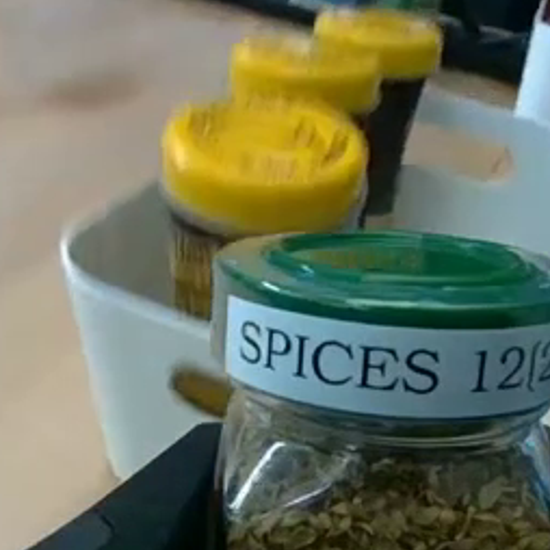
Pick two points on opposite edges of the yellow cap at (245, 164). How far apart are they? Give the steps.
Physical span ≈ 4.6 cm
Edges: (163, 164), (364, 164)
Span in the image = 364 - 163 = 201 px
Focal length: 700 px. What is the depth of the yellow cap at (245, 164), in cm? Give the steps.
Depth = focal length · physical span / span in the image = 700 · 4.6 / 201 = 16.0 cm
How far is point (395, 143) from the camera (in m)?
0.273
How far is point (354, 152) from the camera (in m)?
0.165
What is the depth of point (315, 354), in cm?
7.2
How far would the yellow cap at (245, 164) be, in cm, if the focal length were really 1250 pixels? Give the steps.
Depth = focal length · physical span / span in the image = 1250 · 4.6 / 201 = 28.6 cm
